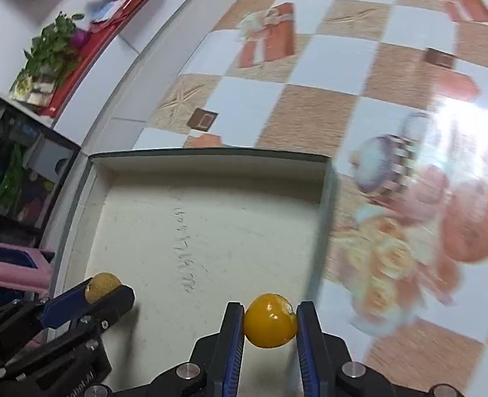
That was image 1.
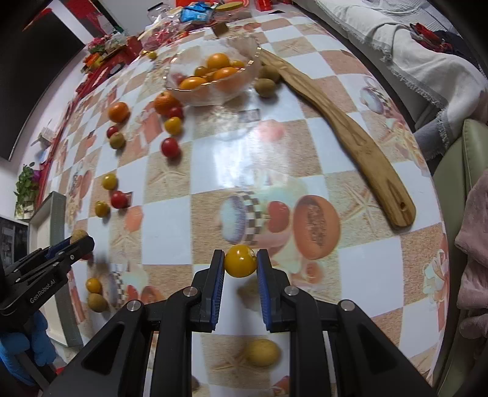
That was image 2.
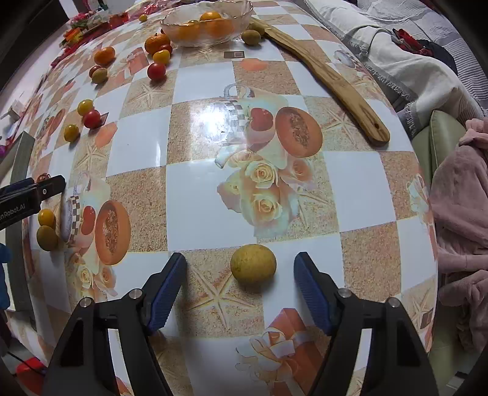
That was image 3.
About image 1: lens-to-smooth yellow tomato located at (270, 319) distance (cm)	10
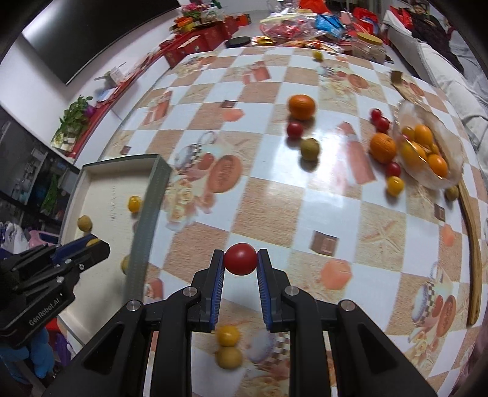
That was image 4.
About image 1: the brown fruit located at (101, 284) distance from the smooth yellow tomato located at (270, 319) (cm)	14
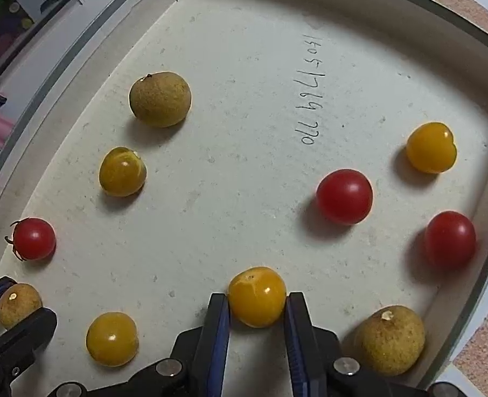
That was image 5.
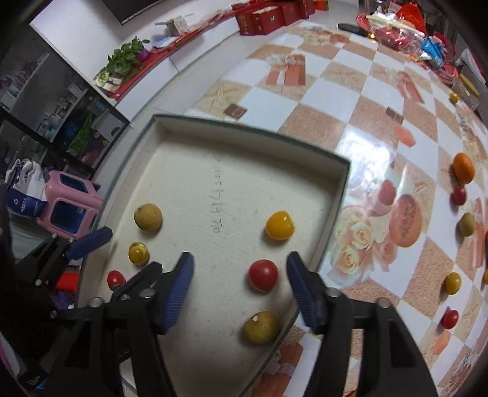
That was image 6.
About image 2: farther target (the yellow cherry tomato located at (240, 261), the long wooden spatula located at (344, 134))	long wooden spatula
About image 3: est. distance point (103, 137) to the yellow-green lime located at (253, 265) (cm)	19
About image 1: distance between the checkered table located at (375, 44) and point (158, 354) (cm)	29
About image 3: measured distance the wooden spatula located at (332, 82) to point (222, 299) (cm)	22
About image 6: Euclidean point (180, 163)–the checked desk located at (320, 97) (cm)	18
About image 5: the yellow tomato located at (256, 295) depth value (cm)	11
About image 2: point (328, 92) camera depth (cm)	17
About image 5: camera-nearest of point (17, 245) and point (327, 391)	point (327, 391)
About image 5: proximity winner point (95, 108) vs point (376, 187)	point (376, 187)
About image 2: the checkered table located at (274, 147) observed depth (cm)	17
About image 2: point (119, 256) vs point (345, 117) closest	point (345, 117)
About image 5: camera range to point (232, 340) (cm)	13
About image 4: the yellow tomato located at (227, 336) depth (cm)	14
